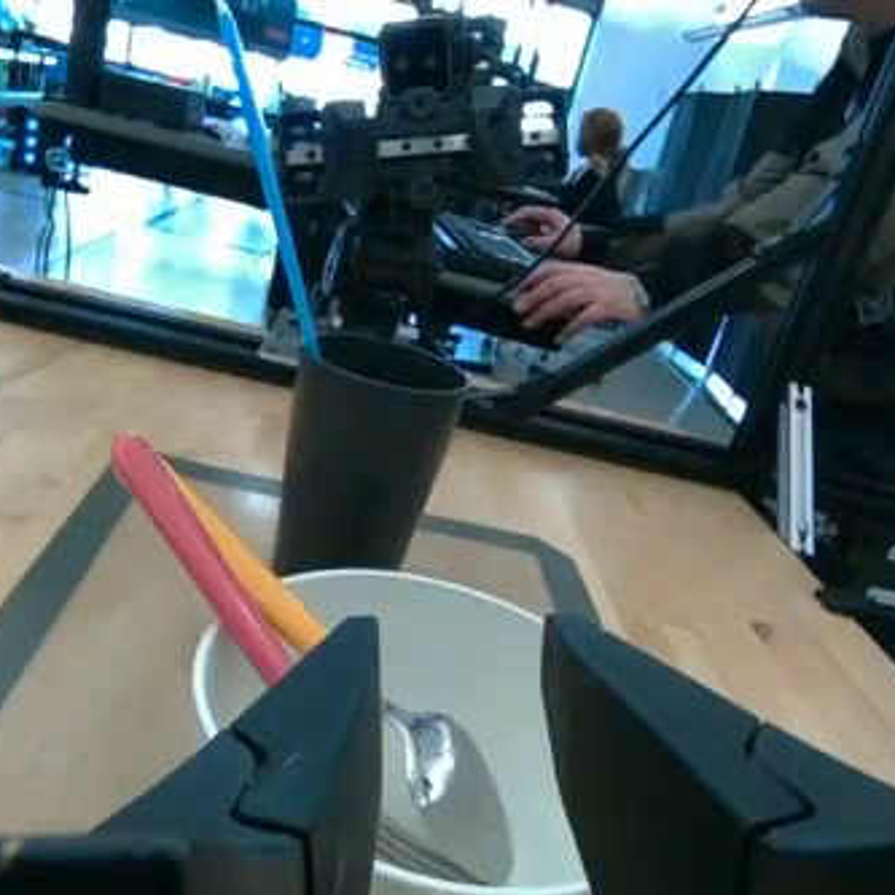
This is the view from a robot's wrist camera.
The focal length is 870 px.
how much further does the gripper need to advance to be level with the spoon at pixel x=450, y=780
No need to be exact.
Roughly 14 cm.
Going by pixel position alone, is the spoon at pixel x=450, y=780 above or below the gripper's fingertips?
The spoon at pixel x=450, y=780 appears below the gripper's fingertips in the image.
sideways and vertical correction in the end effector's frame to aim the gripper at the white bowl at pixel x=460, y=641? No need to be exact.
The gripper should go 2 cm right and 11 cm down.
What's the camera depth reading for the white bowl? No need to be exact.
I'd estimate 33 cm.
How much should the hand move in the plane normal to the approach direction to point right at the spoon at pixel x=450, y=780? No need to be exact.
To line the gripper up with the spoon at pixel x=450, y=780 in its own frame, it should move 1 cm right and 13 cm down.
